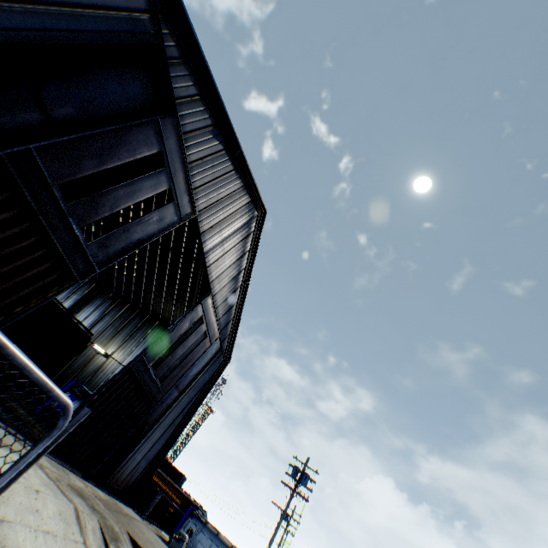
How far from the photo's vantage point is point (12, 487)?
20.6ft

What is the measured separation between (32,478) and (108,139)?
34.3 ft

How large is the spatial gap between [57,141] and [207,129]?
6610mm

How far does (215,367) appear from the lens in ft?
73.6

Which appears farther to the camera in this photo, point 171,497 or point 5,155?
point 171,497

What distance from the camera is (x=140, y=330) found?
26.4m

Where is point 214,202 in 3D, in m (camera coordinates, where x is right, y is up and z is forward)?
(-3.33, 4.00, 15.31)

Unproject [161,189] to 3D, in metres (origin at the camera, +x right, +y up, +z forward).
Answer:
(-4.86, 3.64, 11.84)

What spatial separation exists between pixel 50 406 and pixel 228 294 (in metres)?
14.4

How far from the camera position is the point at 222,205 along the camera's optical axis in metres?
16.0

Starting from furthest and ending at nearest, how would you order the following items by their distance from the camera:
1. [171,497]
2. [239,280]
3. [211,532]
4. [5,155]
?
[171,497] > [211,532] > [239,280] > [5,155]

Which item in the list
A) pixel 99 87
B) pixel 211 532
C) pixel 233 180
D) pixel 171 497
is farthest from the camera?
pixel 171 497

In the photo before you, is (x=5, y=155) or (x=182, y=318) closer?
(x=5, y=155)

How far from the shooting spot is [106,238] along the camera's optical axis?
34.4ft

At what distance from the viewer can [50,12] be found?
23.6 ft

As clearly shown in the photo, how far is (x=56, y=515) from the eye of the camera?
7.37m

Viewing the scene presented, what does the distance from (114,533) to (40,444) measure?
1236cm

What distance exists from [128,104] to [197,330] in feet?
41.8

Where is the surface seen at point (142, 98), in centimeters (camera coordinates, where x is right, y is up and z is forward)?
(-501, 671, 1045)

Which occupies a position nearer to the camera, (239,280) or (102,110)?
(102,110)

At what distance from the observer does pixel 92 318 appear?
91.6ft

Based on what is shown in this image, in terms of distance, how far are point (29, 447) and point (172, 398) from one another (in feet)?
29.0

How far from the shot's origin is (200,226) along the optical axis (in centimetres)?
1503
